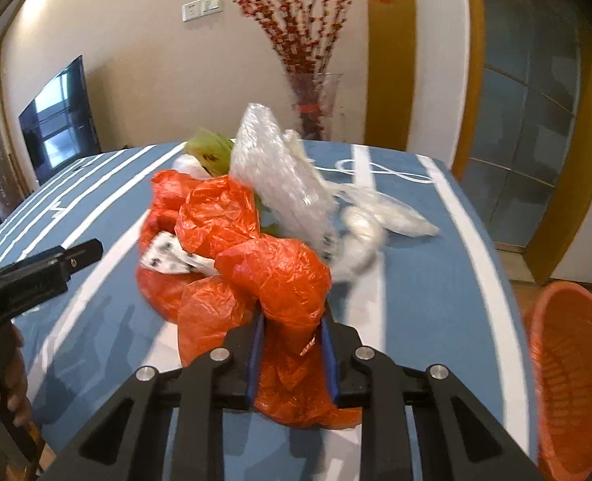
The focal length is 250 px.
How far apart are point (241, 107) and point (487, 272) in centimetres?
93.6

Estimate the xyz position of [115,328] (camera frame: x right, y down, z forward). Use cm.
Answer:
(-15.2, 7.3, 15.8)

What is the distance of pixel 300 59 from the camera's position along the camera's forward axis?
435 mm

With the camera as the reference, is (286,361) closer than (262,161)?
Yes

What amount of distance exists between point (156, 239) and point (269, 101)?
2.632 feet

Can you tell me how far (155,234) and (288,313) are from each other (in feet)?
0.541

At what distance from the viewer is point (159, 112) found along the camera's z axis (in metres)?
0.889

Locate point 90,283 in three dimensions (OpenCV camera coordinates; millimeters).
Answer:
(-219, 44, 194)

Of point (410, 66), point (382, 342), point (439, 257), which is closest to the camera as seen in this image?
point (382, 342)

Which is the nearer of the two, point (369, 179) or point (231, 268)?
point (231, 268)

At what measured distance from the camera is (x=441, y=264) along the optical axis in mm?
209

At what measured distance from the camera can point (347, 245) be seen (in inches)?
7.47

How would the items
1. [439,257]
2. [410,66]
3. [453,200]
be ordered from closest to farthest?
1. [439,257]
2. [453,200]
3. [410,66]

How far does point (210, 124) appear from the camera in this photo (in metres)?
0.903

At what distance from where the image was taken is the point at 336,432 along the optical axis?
0.110m

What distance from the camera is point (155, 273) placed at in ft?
0.575

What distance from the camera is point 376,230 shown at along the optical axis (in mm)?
204

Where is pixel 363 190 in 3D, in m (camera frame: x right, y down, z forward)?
(0.082, -0.061, 0.289)

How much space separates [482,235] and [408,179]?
0.145 m

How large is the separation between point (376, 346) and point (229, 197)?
0.446 ft

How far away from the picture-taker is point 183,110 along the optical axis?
874mm

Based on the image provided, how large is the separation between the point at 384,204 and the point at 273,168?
0.526 ft
